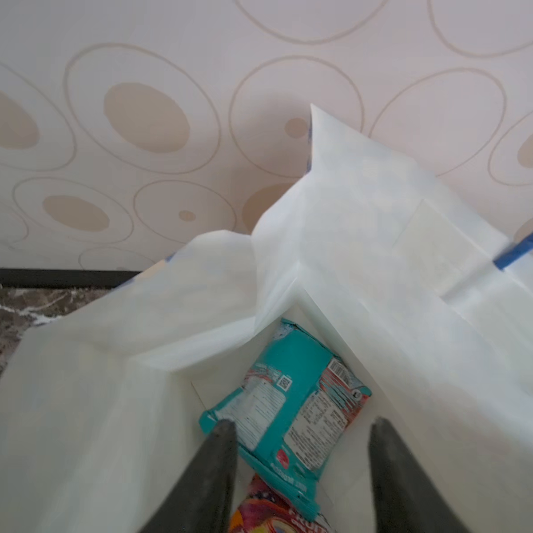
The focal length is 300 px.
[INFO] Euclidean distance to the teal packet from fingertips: 196 mm
